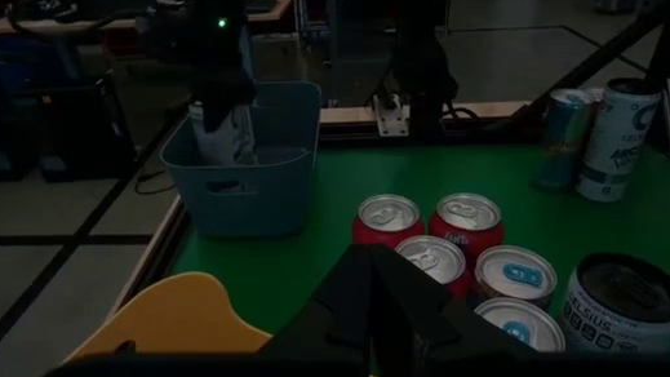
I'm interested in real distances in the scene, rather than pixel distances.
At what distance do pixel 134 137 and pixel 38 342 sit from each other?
1.665m

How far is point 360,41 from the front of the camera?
127.42 inches

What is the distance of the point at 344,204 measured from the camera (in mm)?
596

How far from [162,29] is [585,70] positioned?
0.620 m

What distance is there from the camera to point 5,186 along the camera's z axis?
2334 millimetres

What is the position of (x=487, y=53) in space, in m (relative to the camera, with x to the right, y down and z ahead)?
(1.393, -1.236, 3.861)

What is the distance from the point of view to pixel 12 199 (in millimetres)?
2212

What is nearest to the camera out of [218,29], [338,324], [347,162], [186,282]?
[338,324]

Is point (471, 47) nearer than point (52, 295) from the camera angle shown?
No

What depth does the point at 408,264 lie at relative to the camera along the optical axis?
0.091 metres

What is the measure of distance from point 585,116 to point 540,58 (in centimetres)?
358.4

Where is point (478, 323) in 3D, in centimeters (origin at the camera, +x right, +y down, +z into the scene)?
(2.2, 2.1, 6.5)

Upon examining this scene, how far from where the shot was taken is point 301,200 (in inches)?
20.44

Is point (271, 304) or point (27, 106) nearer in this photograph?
point (271, 304)

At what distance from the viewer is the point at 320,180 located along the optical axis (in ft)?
2.152

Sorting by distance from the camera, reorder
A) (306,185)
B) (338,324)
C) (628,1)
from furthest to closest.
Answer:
(628,1)
(306,185)
(338,324)

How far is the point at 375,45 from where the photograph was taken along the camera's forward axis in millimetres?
3276

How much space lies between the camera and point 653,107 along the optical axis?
0.501m

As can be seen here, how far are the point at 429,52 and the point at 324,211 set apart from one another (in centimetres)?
29.9

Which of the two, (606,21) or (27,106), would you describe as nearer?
(27,106)

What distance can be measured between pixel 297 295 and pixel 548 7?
19.267ft

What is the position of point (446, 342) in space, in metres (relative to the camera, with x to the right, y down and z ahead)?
(0.016, 0.022, 0.059)

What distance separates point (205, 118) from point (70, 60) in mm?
2846
